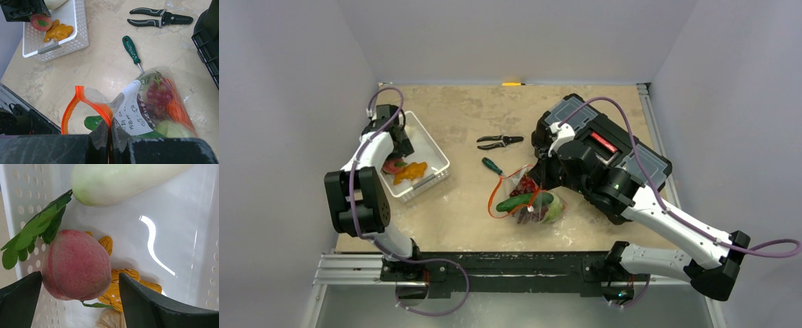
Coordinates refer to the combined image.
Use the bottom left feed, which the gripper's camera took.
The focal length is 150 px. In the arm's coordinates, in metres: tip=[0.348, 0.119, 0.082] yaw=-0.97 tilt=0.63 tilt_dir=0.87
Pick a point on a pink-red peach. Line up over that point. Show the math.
Pink-red peach: pixel (77, 265)
Going straight down, the gripper lands at: (79, 275)
Gap right in the image ≈ 0.002 m
Gap up in the image ≈ 0.015 m
Image right, in the arm's axes = (cos(yaw), sin(yaw)) = (cos(-0.97), sin(-0.97)) = (0.565, -0.825)
Image up, in the arm's axes = (-sin(yaw), cos(yaw)) = (0.825, 0.565)
Move = gap right × image right + gap up × image up = 0.002 × (0.565, -0.825) + 0.015 × (0.825, 0.565) = (0.014, 0.007) m
Goal = tip + move = (0.348, 0.119) + (0.014, 0.007) = (0.362, 0.126) m
Distance to move = √(0.014² + 0.007²) = 0.016 m
Already lined up (within 0.02 m)? 0.016 < 0.02, so yes
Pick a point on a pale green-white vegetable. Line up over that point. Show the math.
Pale green-white vegetable: pixel (119, 181)
Going straight down, the gripper lands at: (79, 275)
Gap right in the image ≈ 0.034 m
Gap up in the image ≈ 0.087 m
Image right, in the arm's axes = (cos(yaw), sin(yaw)) = (cos(-0.97), sin(-0.97)) = (0.565, -0.825)
Image up, in the arm's axes = (-sin(yaw), cos(yaw)) = (0.825, 0.565)
Move = gap right × image right + gap up × image up = 0.034 × (0.565, -0.825) + 0.087 × (0.825, 0.565) = (0.091, 0.021) m
Goal = tip + move = (0.348, 0.119) + (0.091, 0.021) = (0.439, 0.140) m
Distance to move = √(0.091² + 0.021²) = 0.093 m
Already lined up (within 0.02 m)? 0.093 ≥ 0.02, so no
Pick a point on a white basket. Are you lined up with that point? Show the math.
White basket: pixel (215, 235)
Going straight down, the gripper lands at: (79, 275)
Gap right in the image ≈ 0.138 m
Gap up in the image ≈ 0.037 m
Image right, in the arm's axes = (cos(yaw), sin(yaw)) = (cos(-0.97), sin(-0.97)) = (0.565, -0.825)
Image up, in the arm's axes = (-sin(yaw), cos(yaw)) = (0.825, 0.565)
Move = gap right × image right + gap up × image up = 0.138 × (0.565, -0.825) + 0.037 × (0.825, 0.565) = (0.108, -0.093) m
Goal = tip + move = (0.348, 0.119) + (0.108, -0.093) = (0.456, 0.026) m
Distance to move = √(0.108² + (-0.093)²) = 0.143 m
Lined up (within 0.02 m)? 0.143 ≥ 0.02, so no
